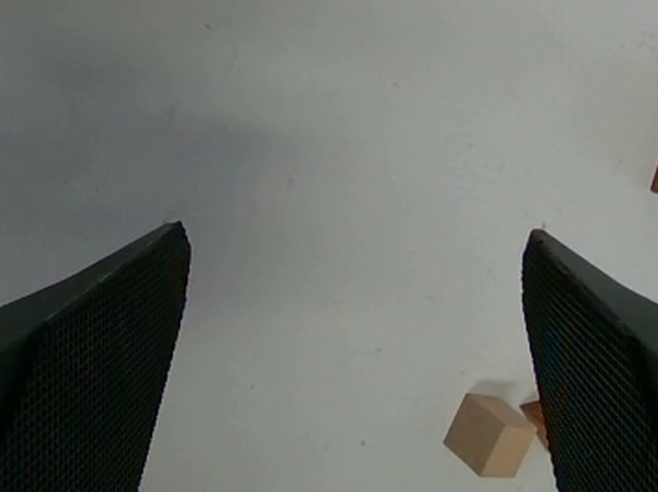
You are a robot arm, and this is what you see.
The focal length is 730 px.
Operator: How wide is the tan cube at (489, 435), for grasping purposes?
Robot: 40 millimeters
